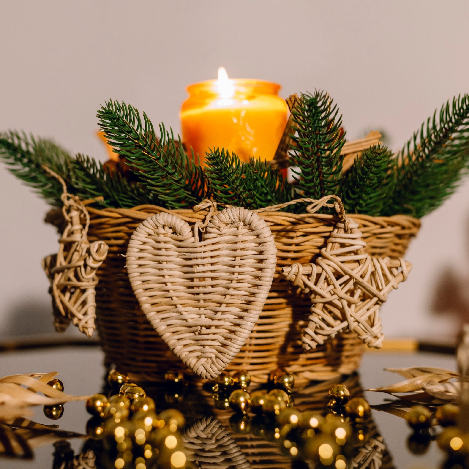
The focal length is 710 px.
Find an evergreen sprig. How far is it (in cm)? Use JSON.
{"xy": [153, 155], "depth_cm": 50.2}
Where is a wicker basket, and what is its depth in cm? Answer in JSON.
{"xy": [274, 317], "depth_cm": 52.5}
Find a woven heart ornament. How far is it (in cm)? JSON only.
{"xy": [202, 282], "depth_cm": 49.1}
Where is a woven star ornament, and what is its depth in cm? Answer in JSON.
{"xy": [346, 288], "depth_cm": 49.1}
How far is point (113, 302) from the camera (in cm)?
55.0
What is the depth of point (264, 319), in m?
0.523
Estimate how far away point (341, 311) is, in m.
0.496
